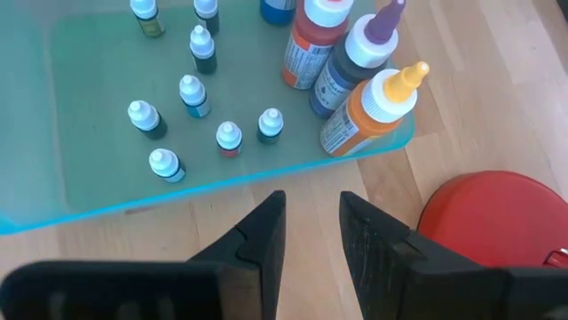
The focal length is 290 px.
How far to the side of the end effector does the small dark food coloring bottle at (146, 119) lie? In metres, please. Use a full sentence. The lateral move that lines the hand up with the small dark food coloring bottle at (146, 119) is 0.10 metres left.
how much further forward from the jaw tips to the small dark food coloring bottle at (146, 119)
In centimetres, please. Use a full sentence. Along the tool axis, the small dark food coloring bottle at (146, 119) sits beyond the tool tip by 9 centimetres.
